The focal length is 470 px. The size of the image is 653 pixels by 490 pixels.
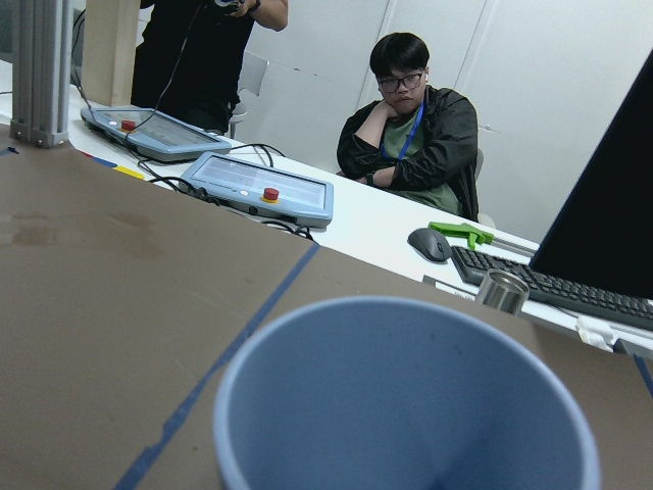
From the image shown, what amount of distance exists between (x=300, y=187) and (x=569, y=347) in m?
0.618

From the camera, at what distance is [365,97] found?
2.358 metres

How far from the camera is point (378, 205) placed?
1.132 metres

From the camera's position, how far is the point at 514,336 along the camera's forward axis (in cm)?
52.6

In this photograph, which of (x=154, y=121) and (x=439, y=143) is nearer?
(x=154, y=121)

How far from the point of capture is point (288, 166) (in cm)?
120.3

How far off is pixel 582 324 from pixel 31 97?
2.968ft

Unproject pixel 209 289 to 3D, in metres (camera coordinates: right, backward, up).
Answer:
(-0.111, -0.445, -0.043)

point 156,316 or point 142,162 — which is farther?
point 142,162

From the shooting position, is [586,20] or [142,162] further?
[586,20]

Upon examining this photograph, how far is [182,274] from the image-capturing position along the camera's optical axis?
1.491ft

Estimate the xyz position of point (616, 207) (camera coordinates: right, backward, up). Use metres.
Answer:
(0.360, -0.587, 0.044)

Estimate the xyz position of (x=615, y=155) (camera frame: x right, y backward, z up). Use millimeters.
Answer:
(341, -557, 104)

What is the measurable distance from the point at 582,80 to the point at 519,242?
1392 mm

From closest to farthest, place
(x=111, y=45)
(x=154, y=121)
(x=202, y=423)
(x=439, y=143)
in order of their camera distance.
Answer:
(x=202, y=423) < (x=154, y=121) < (x=111, y=45) < (x=439, y=143)

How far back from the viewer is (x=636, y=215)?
595 mm

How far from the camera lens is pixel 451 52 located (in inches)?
86.99

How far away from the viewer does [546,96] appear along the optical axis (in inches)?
85.94

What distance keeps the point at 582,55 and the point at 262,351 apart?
2.421m

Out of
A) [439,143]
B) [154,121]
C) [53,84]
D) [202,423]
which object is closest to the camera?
[202,423]

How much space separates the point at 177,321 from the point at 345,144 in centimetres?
133.4

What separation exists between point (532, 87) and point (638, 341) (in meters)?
1.668

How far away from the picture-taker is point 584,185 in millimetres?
572
